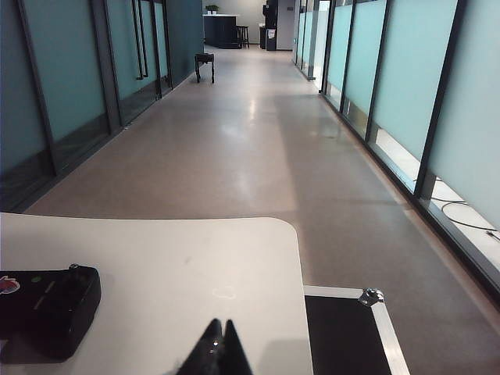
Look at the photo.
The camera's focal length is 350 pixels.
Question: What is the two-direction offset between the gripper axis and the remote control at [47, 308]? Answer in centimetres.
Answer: left by 21.0 cm; down by 22.0 cm

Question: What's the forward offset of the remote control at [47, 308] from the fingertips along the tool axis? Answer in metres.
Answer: 0.182 m

